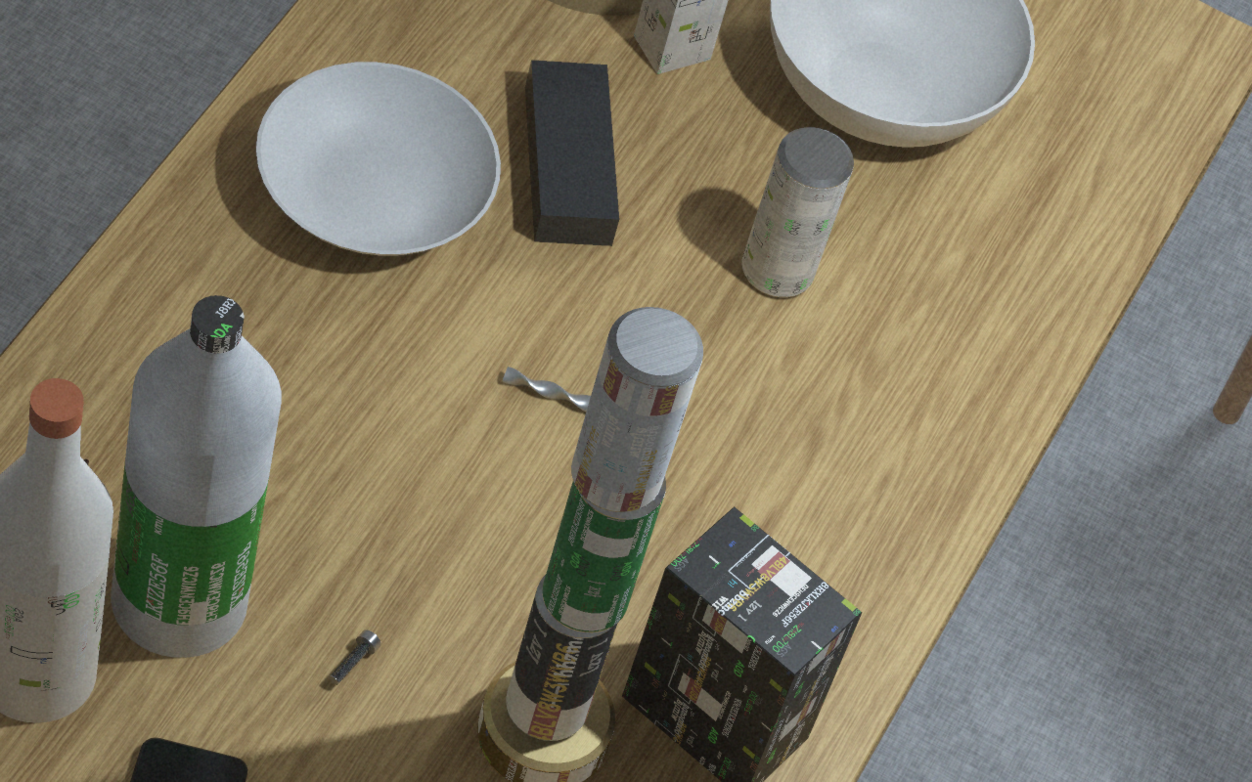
Figure out whether the bowl at [378, 158] or the can at [597, 562] is nearer the camera.
can
How far does the point at [14, 697] lie from the point of view of this shot? Measure in metres. A rough figure will do. Just the number.
2.2
From where the camera is, is the point at [142, 132] the more distant one compared to the point at [691, 547]?
yes
